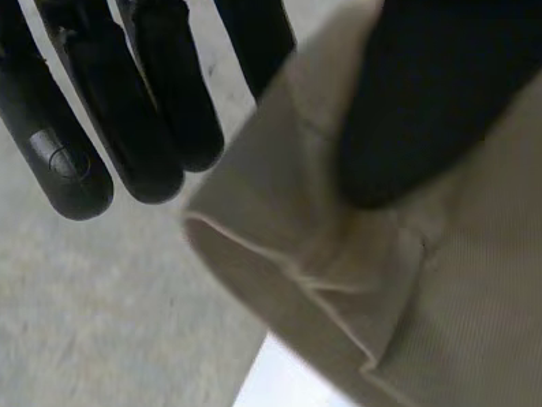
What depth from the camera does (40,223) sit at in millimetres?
436

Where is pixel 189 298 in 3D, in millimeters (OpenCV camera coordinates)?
(-72, 83, 464)

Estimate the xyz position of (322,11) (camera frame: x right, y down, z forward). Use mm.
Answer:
(56, -209, 591)

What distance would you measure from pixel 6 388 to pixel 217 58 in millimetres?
354

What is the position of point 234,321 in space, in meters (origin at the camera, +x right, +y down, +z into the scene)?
(-0.033, 0.105, 0.472)

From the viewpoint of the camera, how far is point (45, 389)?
1.332 feet

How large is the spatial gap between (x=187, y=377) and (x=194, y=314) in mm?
53

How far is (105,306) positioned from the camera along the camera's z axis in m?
0.438

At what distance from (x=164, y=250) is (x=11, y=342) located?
0.144 meters

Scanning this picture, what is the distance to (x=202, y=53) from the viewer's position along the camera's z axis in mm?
529

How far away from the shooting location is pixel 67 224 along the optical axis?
1.454 ft

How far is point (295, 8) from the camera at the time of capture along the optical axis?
22.85 inches

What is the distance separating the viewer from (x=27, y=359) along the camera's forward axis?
407 mm

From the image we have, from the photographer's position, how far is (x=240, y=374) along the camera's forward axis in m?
0.461

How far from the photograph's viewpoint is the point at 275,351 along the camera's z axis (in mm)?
436
